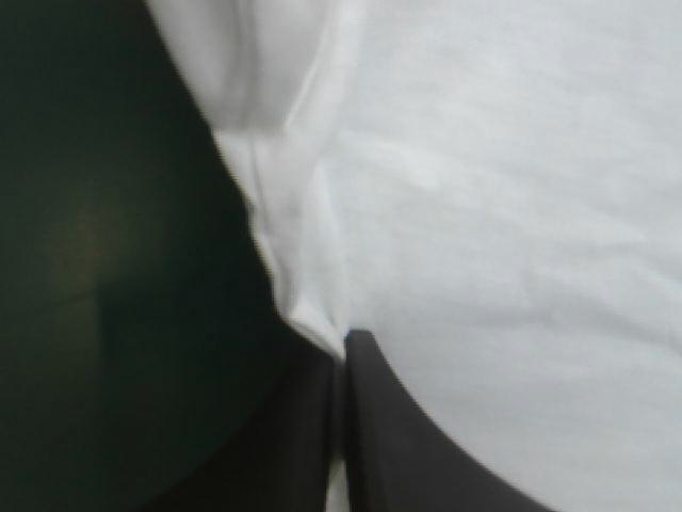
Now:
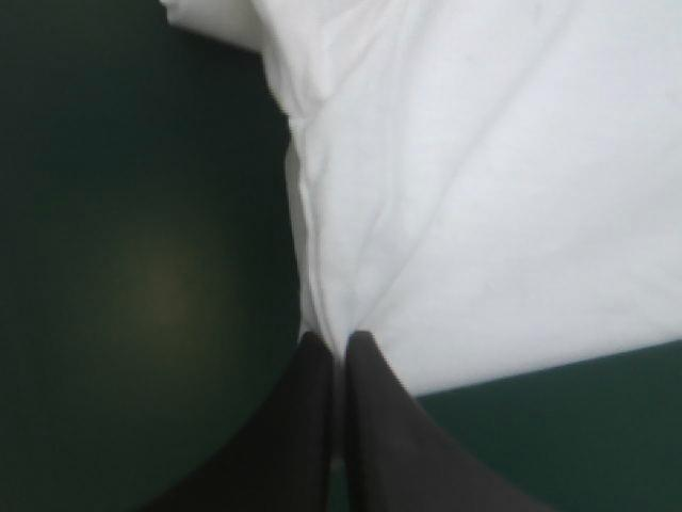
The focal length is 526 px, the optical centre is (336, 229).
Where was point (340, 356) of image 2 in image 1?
on the gripper
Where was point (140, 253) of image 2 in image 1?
out of view
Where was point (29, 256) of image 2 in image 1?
out of view
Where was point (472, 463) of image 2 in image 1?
on the gripper
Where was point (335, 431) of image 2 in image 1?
on the gripper
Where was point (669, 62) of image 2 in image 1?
out of view
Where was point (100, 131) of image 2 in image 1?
out of view
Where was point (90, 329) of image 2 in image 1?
out of view
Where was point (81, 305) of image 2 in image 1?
out of view
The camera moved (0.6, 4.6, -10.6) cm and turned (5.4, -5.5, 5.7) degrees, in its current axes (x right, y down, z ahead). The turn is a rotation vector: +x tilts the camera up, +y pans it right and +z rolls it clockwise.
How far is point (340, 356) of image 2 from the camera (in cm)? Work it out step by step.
In image 1: it moves with the camera, so can't triangulate
Depth by eye ≈ 10.5 cm
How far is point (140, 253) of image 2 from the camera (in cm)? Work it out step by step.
In image 1: out of view, so can't triangulate
Depth by eye ≈ 22.8 cm
